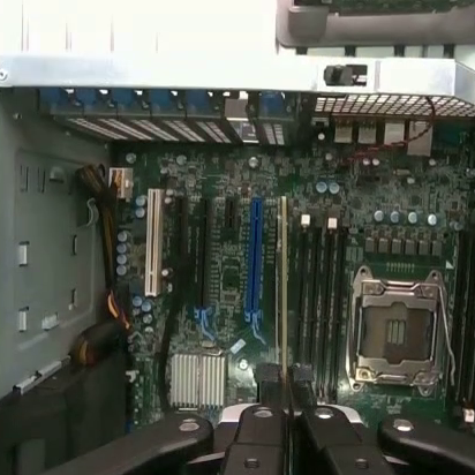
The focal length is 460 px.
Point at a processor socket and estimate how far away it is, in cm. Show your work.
Location: (396, 339)
Opposite edges: (394, 384), (400, 282)
Apparent size = sqrt((400 - 394)^2 + (384 - 282)^2) = 102 px
Real size ≈ 8.3 cm
Distance = focal length * real size / apparent size = 460 * 8.3 / 102 = 37.4 cm
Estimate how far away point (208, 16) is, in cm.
37.3
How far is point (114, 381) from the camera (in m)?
0.339
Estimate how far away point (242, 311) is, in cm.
37.3
